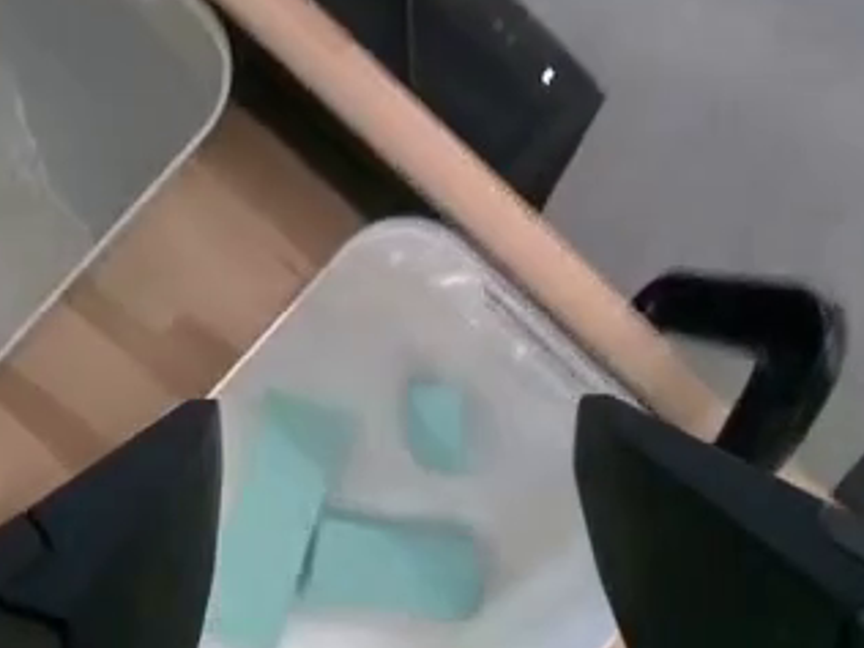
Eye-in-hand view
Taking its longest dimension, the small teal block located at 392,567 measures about 6.6 centimetres.
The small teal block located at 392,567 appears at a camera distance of 32.8 centimetres.
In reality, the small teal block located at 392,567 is 3.3 centimetres wide.
